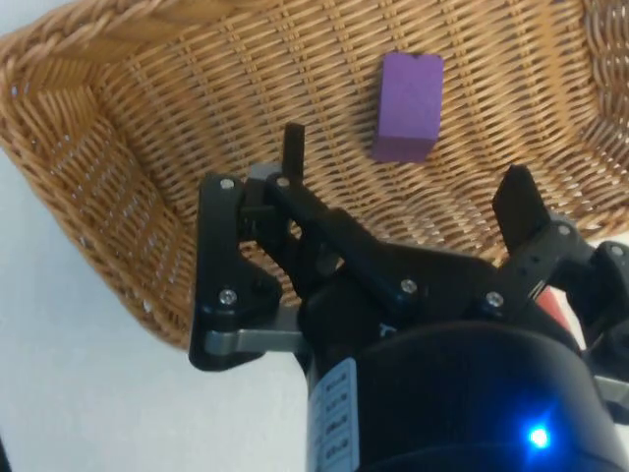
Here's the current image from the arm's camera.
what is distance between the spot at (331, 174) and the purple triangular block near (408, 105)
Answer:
6.5 centimetres
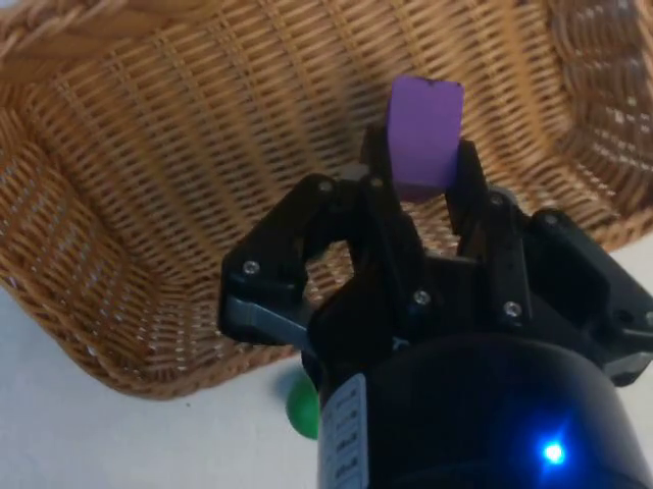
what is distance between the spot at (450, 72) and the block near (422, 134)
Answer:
8.8 centimetres
